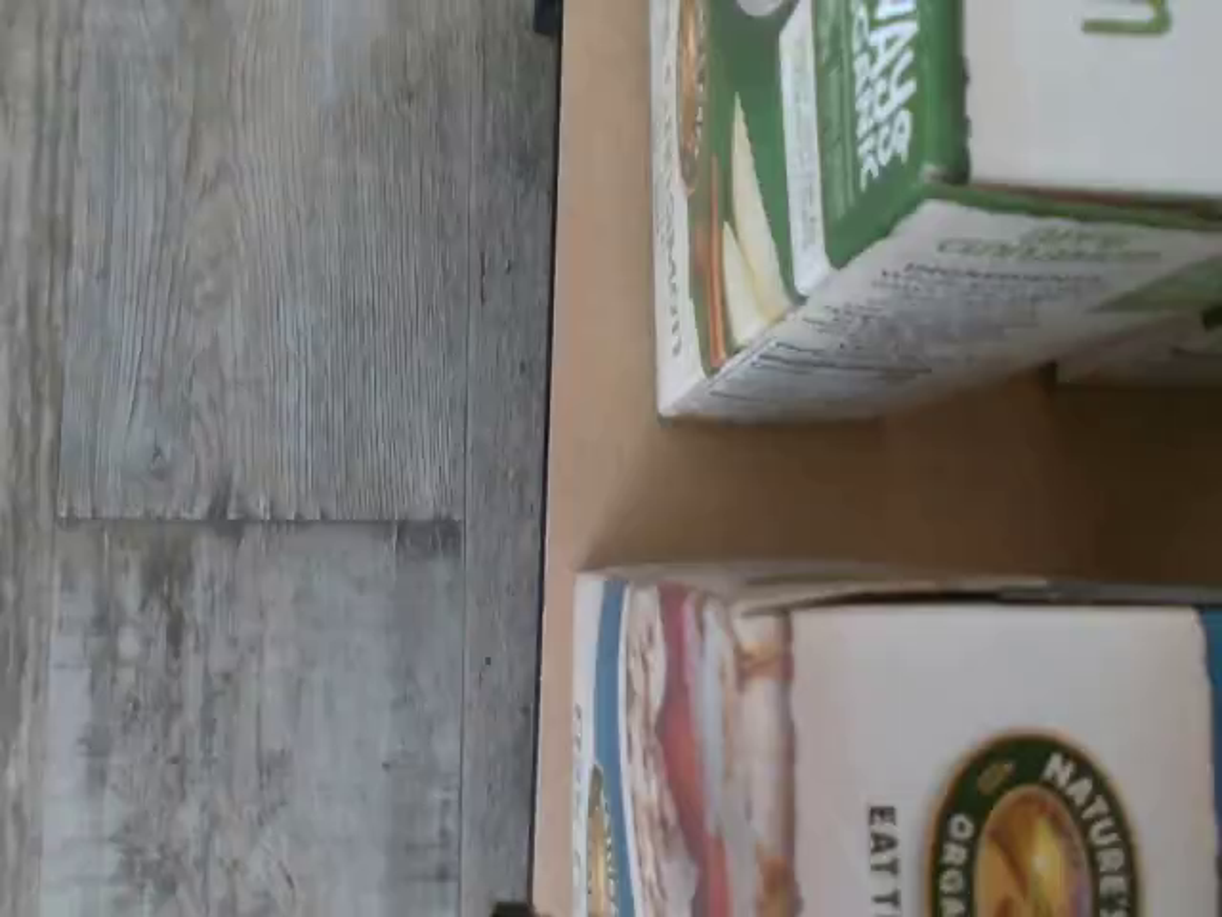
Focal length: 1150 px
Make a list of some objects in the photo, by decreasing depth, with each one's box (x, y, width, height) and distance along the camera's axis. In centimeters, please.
green and white box: [1058, 306, 164, 82], 27.1 cm
green and white box: [651, 0, 571, 420], 13.3 cm
white oatmeal box: [573, 567, 649, 350], 11.1 cm

